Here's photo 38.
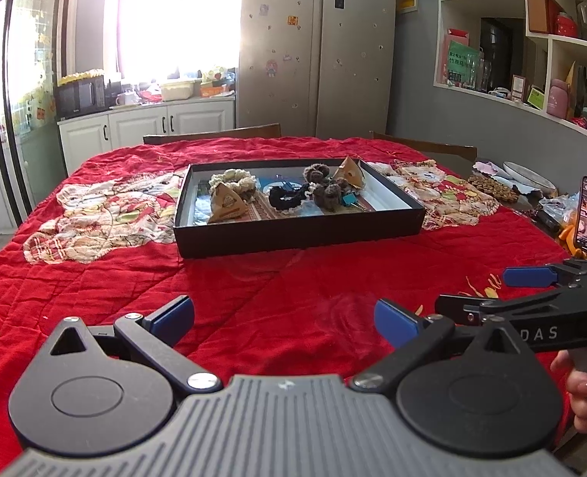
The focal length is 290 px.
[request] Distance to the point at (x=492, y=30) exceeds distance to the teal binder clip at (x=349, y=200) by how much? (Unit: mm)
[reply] 557 millimeters
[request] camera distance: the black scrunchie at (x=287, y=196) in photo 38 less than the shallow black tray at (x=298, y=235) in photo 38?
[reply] no
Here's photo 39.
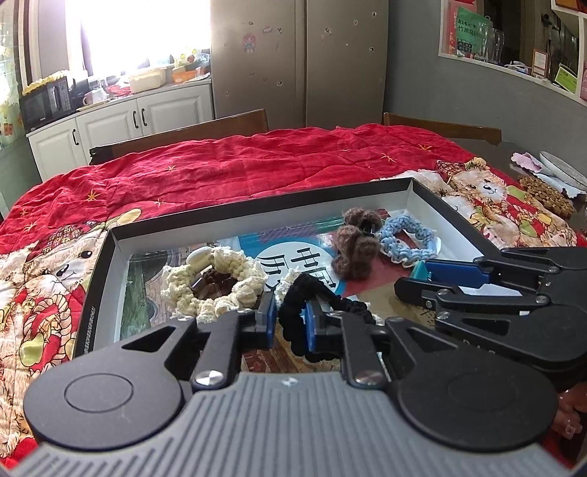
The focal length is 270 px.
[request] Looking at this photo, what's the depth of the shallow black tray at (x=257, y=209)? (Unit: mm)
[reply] 248 millimeters
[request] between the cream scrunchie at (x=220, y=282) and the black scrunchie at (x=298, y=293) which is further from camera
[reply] the cream scrunchie
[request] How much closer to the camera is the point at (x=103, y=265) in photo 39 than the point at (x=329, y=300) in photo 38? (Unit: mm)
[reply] 80 millimeters
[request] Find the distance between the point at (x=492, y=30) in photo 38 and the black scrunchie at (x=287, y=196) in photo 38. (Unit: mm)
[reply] 1702 millimeters
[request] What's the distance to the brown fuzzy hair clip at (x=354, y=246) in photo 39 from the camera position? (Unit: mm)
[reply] 190 millimeters
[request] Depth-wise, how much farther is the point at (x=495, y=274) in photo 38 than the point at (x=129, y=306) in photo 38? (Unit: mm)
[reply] 62 millimeters
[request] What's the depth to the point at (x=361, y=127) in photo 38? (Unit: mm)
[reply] 1607 millimeters
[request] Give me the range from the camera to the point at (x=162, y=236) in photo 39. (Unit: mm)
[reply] 228 millimeters
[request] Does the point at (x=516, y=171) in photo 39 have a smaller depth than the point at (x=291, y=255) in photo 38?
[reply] no
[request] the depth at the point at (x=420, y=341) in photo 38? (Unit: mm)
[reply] 78 millimeters
